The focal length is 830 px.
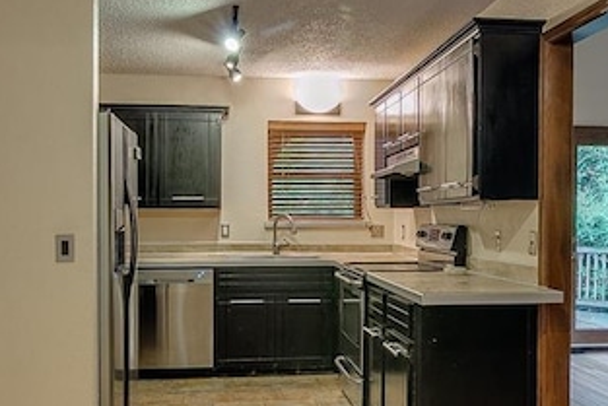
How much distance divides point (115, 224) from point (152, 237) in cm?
293

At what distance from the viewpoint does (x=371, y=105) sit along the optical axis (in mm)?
6466

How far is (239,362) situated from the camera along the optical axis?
6179mm

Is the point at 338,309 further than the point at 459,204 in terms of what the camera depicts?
Yes

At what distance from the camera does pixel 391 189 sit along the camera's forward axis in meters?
6.07

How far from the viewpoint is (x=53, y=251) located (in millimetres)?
3695

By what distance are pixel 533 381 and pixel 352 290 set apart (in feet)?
5.88

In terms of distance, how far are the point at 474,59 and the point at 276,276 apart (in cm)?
285

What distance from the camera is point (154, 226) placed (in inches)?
272

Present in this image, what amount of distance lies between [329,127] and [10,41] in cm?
364

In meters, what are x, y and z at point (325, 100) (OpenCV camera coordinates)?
(0.18, -0.83, 6.88)

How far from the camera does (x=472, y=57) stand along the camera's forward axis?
386 cm

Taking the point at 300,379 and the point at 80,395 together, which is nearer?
the point at 80,395

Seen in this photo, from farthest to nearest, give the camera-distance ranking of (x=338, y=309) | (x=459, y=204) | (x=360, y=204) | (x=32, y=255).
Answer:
1. (x=360, y=204)
2. (x=338, y=309)
3. (x=459, y=204)
4. (x=32, y=255)

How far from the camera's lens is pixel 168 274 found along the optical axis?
6099 mm

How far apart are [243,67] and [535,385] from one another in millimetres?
3659

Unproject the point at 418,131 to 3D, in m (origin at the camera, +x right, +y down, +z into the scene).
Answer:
(0.69, -0.43, 4.96)

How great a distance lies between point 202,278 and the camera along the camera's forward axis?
6118 millimetres

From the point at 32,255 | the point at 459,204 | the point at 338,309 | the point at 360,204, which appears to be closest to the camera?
the point at 32,255

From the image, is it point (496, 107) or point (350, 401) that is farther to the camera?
point (350, 401)

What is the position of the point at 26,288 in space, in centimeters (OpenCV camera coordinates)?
(-120, 38, 368)

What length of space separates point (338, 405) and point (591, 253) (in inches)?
138

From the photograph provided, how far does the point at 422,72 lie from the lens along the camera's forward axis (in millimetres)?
4848
